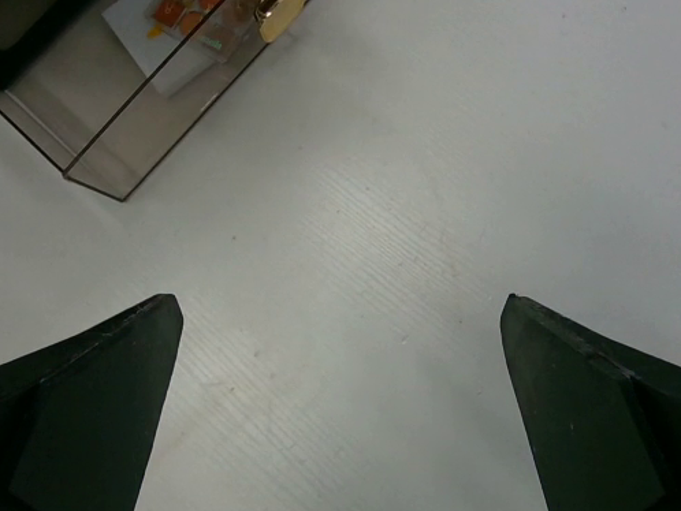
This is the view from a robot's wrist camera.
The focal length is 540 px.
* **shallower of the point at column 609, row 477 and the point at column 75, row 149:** The point at column 609, row 477.
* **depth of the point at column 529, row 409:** 12.8 cm.
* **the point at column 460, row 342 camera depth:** 33.2 cm.
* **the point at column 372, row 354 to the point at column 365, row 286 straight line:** 4.2 cm.
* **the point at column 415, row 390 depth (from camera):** 33.1 cm.
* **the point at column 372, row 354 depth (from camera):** 33.7 cm.
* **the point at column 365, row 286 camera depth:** 34.3 cm.
